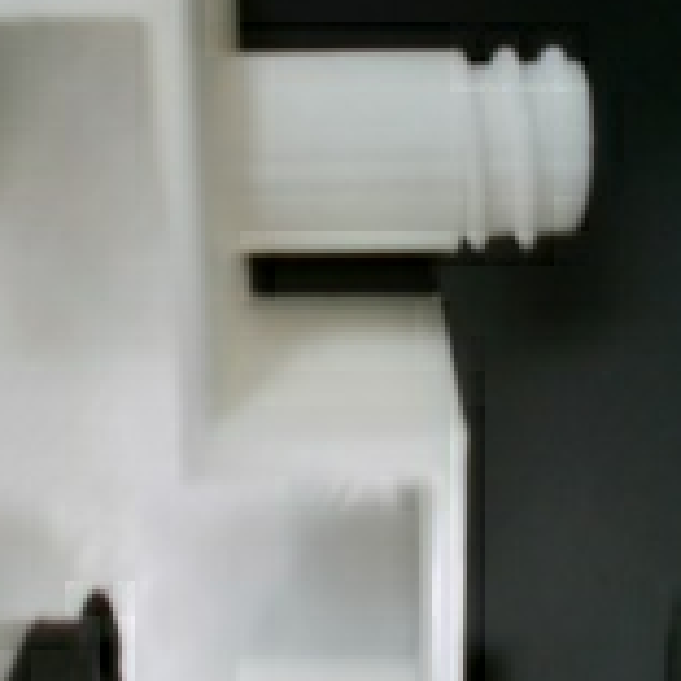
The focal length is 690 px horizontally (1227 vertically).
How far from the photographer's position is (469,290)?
11.1 cm

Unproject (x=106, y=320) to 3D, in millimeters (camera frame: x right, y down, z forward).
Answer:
(-38, -2, 112)

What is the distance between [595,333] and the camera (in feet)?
0.37

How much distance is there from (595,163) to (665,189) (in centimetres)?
1.1

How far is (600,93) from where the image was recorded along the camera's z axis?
0.10m

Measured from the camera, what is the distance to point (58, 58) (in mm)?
103

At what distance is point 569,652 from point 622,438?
0.03m

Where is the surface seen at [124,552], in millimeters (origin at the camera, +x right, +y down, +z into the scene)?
(-38, 21, 122)

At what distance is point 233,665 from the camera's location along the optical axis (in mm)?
126

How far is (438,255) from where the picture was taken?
11.0cm

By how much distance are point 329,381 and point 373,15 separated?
3.2 cm

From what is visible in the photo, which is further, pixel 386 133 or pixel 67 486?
pixel 67 486

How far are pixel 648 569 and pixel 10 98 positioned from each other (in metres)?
0.11

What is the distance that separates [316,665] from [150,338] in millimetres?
44

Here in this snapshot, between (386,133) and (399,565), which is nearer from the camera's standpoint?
(386,133)

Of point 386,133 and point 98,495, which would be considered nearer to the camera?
point 386,133

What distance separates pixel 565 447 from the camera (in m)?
0.12

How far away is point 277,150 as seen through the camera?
0.09 metres

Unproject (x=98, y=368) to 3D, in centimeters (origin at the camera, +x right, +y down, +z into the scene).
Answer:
(-4.0, 0.3, 11.4)

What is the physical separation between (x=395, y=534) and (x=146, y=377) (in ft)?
0.14

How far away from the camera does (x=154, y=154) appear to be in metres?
0.11
